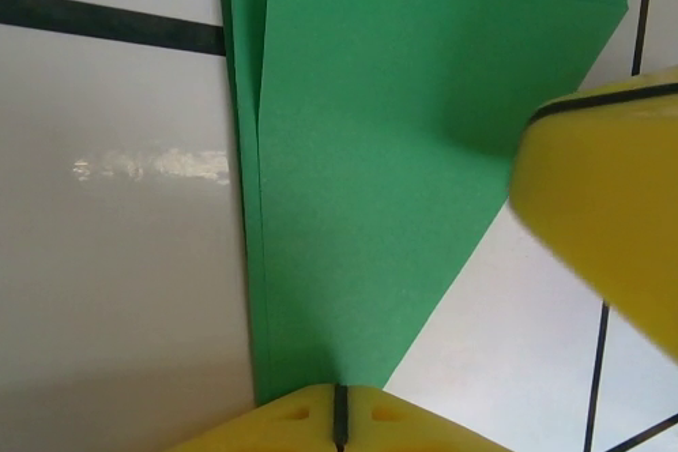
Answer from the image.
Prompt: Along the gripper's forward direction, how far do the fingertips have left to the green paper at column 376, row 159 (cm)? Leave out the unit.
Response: 1.7

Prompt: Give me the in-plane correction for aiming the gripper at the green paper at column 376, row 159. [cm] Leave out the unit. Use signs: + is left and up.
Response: (-0.6, +4.0)

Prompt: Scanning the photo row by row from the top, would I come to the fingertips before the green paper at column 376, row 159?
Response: no

